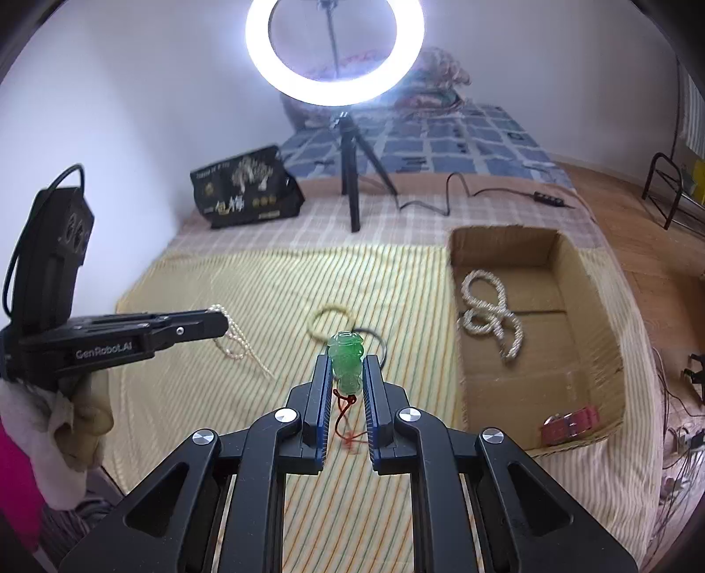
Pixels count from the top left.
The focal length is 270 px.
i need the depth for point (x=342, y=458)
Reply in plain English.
I'd estimate 22.8 cm.
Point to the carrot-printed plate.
I don't see the carrot-printed plate anywhere in the frame.
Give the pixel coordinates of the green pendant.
(x=347, y=359)
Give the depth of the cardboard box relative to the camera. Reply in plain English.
Roughly 25.4 cm.
